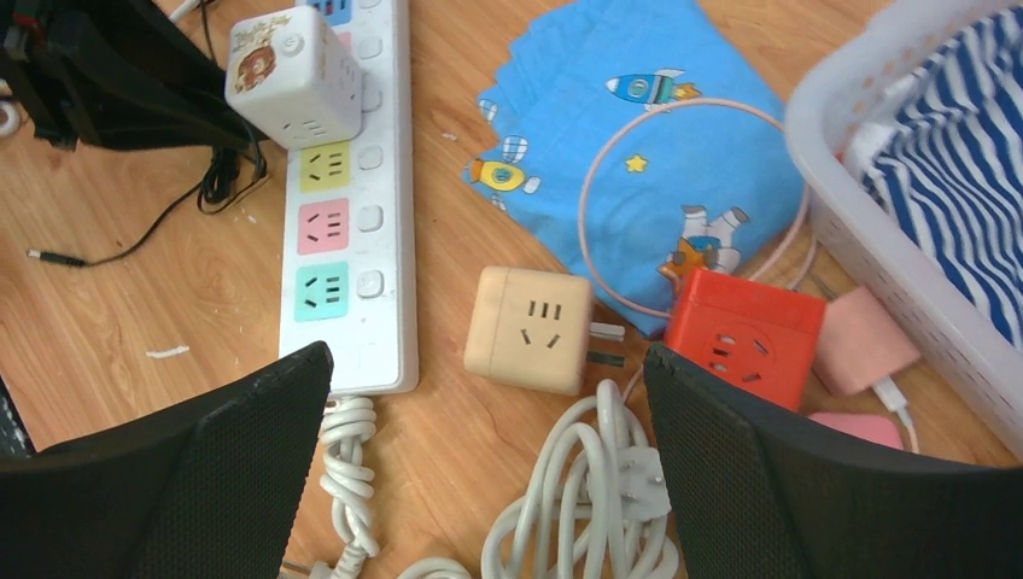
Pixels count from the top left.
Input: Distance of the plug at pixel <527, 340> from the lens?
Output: 25.1 centimetres
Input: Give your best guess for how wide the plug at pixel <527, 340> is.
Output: 5.7 centimetres
